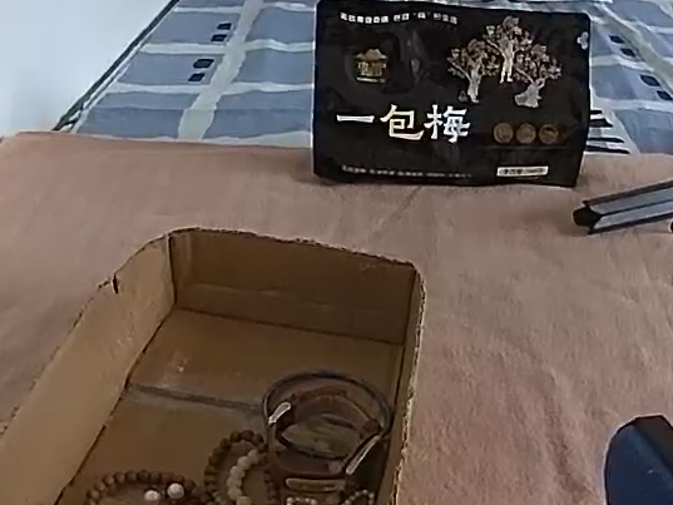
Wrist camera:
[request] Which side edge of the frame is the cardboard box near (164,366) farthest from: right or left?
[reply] Right
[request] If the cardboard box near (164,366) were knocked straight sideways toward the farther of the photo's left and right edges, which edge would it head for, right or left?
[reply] Right
